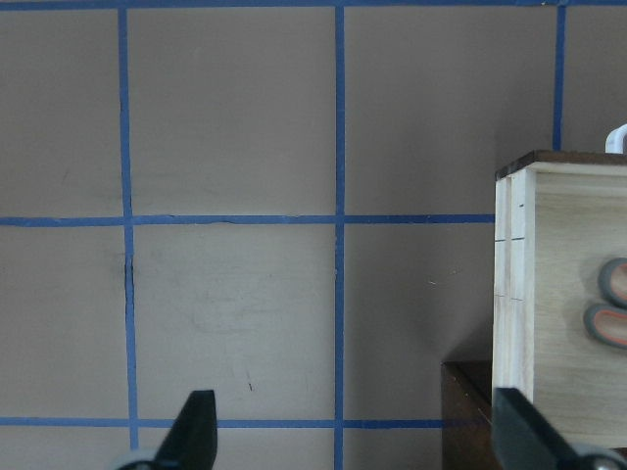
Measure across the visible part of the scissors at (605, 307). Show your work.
Real size ≈ 6.9 cm
Opposite edges: (605, 263), (605, 343)
Size in the image = 343 − 263 = 80 px
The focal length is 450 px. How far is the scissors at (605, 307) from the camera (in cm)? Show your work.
Distance from the camera = focal length × real size ÷ size in the image = 450 × 6.9 ÷ 80 = 38.8 cm
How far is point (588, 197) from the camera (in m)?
0.405
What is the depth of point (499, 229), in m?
0.404
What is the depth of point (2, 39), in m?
0.507
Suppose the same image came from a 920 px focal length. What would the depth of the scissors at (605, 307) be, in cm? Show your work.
Distance from the camera = focal length × real size ÷ size in the image = 920 × 6.9 ÷ 80 = 79.3 cm
